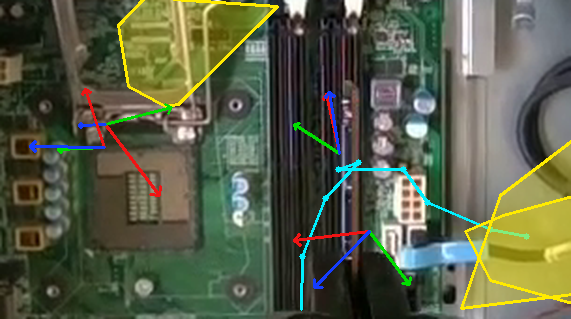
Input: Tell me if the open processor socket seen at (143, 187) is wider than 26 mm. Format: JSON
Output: {"result": true}
